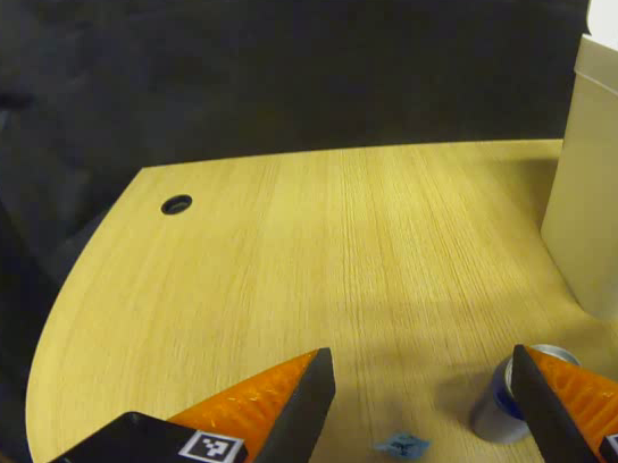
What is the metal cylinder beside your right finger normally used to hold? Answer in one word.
Drink
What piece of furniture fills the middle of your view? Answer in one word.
Table
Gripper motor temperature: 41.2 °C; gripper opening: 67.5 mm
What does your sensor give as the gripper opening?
67.5 mm
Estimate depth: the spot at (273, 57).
48.1 centimetres
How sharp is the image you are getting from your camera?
It is a little soft and grainy, but the main shapes are still easy to make out.
